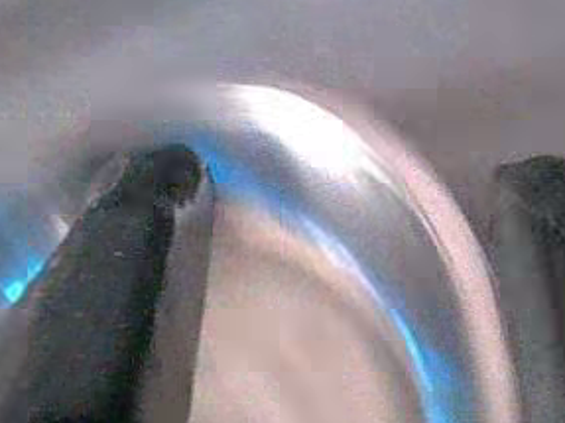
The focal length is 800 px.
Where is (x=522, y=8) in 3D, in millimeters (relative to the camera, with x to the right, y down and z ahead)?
(55, -47, 180)

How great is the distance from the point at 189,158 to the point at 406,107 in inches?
3.41

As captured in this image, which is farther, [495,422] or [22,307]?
[495,422]

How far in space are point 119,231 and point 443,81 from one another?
0.12 meters

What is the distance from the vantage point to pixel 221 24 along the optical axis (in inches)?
9.72

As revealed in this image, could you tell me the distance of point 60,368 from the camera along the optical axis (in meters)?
0.06

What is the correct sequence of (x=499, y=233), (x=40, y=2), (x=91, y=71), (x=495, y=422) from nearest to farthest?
(x=499, y=233) → (x=495, y=422) → (x=91, y=71) → (x=40, y=2)

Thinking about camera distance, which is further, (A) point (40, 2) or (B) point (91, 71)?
(A) point (40, 2)

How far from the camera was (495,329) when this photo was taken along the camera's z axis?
12.7 centimetres

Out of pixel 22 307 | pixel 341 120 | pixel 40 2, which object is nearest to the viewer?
pixel 22 307

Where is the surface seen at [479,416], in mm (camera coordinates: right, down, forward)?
(29, 30, 122)

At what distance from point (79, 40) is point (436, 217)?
0.19 m

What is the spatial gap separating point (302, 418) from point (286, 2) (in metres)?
0.14

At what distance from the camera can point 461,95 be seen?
0.558ft

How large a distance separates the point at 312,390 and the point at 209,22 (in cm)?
14.5

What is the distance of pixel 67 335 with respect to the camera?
0.210 ft

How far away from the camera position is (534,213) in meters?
0.08

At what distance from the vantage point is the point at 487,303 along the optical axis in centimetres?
13.1

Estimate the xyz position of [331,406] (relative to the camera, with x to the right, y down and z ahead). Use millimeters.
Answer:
(8, 33, 140)

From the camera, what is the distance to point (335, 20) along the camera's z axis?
0.706 feet

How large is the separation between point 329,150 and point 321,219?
1.7 centimetres

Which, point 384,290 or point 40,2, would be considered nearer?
point 384,290

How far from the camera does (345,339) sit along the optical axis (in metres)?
0.14
